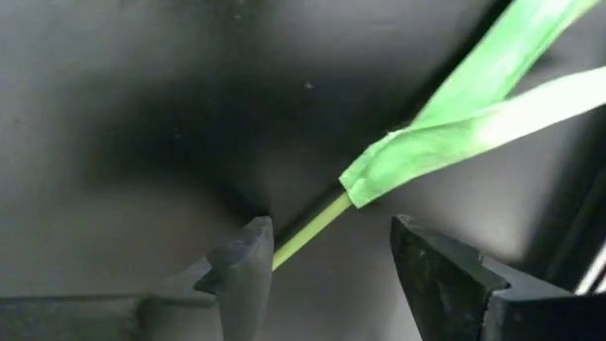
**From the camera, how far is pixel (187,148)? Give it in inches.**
3.6 in.

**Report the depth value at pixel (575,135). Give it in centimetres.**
11.4 cm.

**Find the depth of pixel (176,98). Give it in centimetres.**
8.6 cm.

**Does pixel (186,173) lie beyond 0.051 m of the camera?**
Yes.

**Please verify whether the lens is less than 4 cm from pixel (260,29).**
No.

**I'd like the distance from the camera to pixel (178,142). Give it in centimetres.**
9.1 cm.

